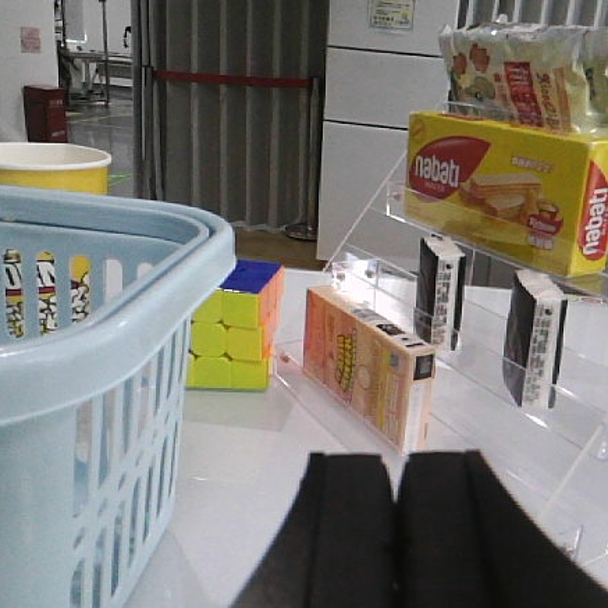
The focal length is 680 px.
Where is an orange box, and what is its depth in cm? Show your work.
Position in the image: (528, 194)
Edges: (500, 253), (519, 125)
Span in pixels = sqrt((519 - 500)^2 + (253 - 125)^2) = 129 px
Actual span: about 9.2 cm
Distance = focal length * actual span / span in pixels = 680 * 9.2 / 129 = 48.5 cm
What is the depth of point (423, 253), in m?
0.51
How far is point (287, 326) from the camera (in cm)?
72.2
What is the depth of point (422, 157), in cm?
57.1
